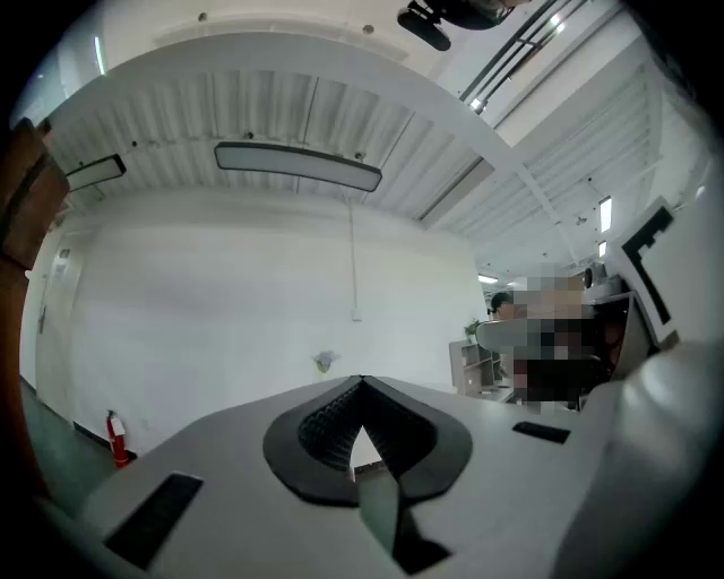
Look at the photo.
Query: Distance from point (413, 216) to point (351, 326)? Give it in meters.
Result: About 1.684m
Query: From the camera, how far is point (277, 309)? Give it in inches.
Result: About 47.2in
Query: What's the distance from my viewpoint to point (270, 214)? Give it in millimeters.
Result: About 1425mm
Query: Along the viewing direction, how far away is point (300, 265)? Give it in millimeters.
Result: About 1379mm
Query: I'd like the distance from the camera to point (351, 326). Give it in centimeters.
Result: About 137.2cm
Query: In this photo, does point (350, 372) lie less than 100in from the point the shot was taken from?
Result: Yes
